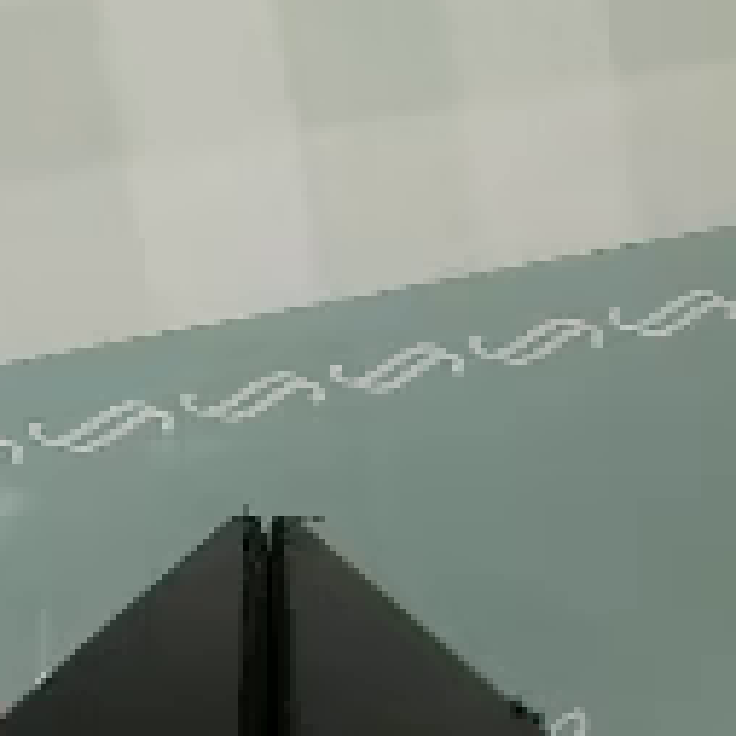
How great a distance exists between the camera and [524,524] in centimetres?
33.5

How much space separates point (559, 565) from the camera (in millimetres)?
338

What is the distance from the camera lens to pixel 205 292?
313 mm

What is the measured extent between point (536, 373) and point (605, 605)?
0.060 m

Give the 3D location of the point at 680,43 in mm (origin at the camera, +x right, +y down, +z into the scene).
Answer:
(73, -76, 331)

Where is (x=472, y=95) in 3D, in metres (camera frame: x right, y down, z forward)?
(0.024, -0.063, 0.321)

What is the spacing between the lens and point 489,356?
1.079 ft

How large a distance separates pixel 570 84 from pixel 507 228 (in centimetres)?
3.7

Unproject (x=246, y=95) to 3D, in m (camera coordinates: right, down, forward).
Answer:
(-0.027, -0.061, 0.310)

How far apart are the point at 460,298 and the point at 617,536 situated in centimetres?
7.0

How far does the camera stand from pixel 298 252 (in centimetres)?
31.6

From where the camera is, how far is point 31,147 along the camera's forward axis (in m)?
0.300

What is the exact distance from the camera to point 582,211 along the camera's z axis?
330 millimetres

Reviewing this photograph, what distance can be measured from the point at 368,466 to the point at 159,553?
0.052m

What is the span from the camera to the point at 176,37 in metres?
0.305

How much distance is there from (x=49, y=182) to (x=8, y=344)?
0.037 m

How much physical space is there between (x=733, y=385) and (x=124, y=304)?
148 millimetres

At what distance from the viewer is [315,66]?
0.313 meters
